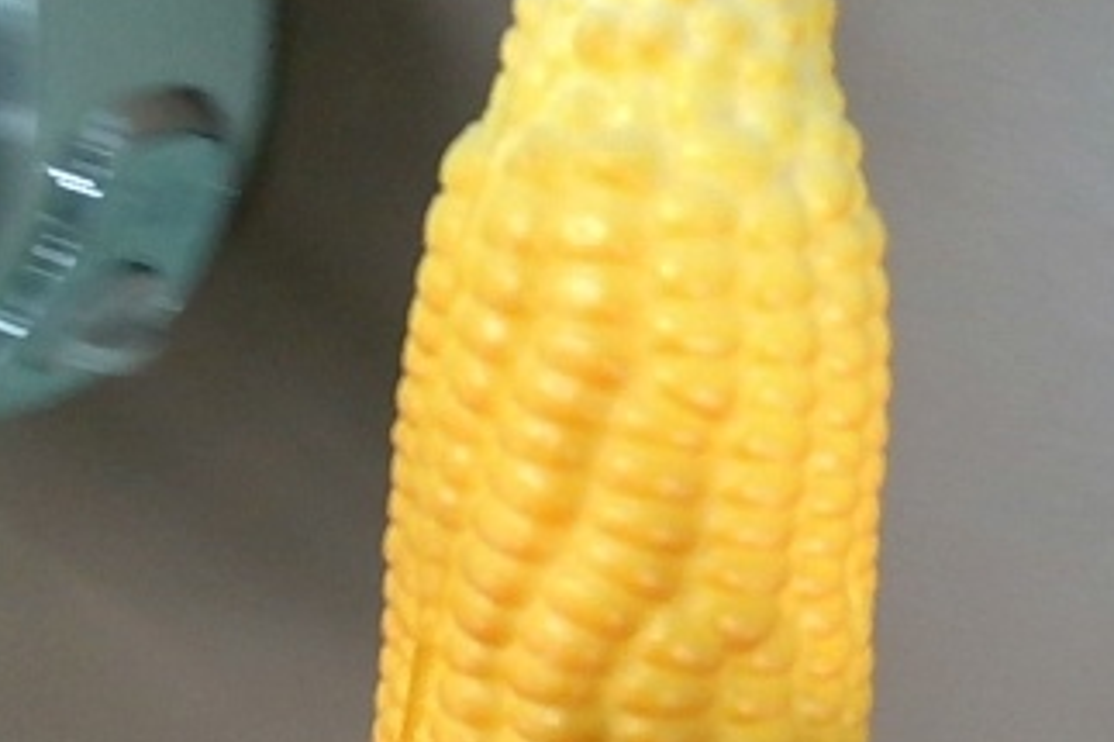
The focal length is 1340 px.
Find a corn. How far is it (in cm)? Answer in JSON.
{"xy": [650, 333], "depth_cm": 9.8}
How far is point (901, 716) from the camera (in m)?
0.452
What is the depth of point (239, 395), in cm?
45.1
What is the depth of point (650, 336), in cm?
9.8
